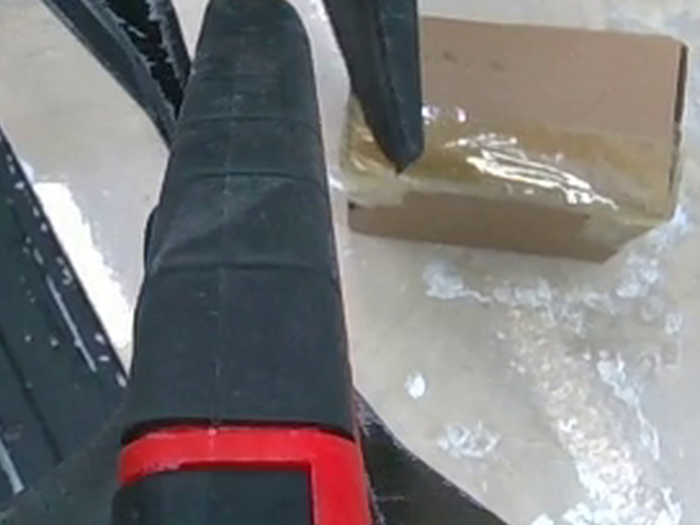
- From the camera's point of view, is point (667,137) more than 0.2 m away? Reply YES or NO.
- YES
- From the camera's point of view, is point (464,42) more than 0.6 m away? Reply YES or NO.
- NO
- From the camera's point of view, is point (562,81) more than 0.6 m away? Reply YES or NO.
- NO
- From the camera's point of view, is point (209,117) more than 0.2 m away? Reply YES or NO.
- NO
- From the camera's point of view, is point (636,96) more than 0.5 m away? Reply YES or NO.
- NO
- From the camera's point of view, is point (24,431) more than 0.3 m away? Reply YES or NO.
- YES
